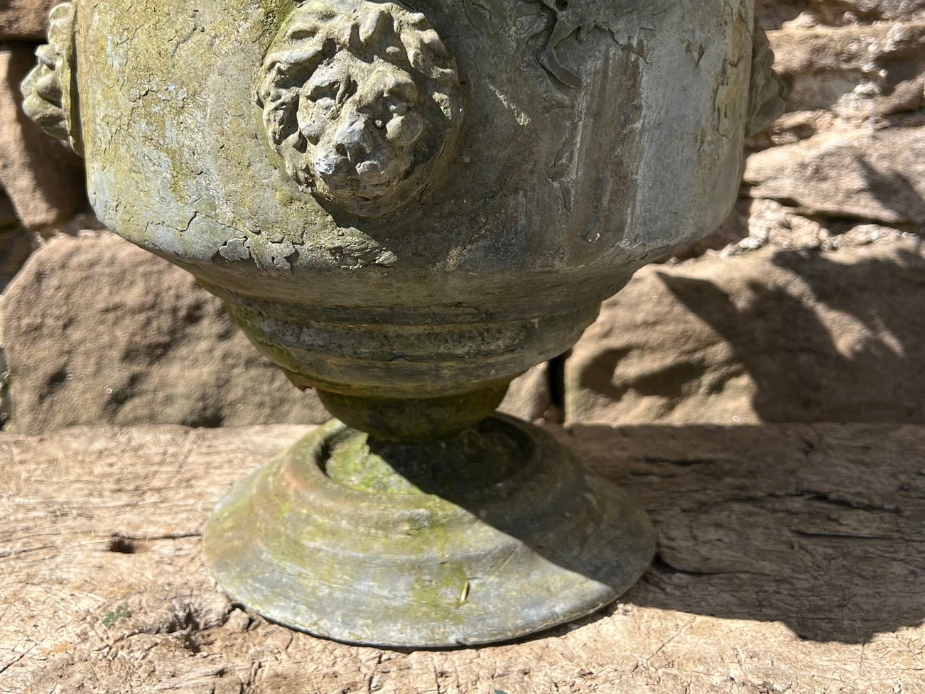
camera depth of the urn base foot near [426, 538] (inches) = 27.2
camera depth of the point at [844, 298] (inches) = 33.6
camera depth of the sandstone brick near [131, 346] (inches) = 34.2
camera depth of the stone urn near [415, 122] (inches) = 22.3
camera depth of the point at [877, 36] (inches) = 32.9
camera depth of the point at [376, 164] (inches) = 22.1
